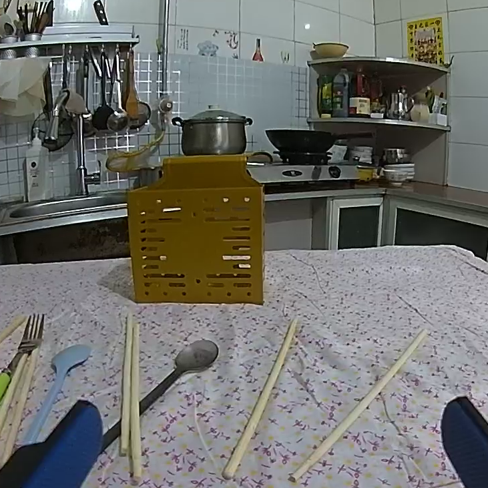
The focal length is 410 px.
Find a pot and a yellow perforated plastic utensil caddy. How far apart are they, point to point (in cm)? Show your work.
Pot: pixel (214, 132), depth: about 138.5 cm
Yellow perforated plastic utensil caddy: pixel (195, 225), depth: about 43.6 cm
Offset across the image: about 48.0 cm
Depth offset = 138.5 - 43.6 = 94.9 cm
Straight-line distance = sqrt(offset across the image^2 + depth offset^2) = sqrt(48.0^2 + 94.9^2) = 106.3 cm
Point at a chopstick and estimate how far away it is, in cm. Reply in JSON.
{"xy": [336, 433], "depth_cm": 24.1}
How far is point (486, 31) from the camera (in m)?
1.56
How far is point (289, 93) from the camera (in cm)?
195.5
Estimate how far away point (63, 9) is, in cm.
123.9
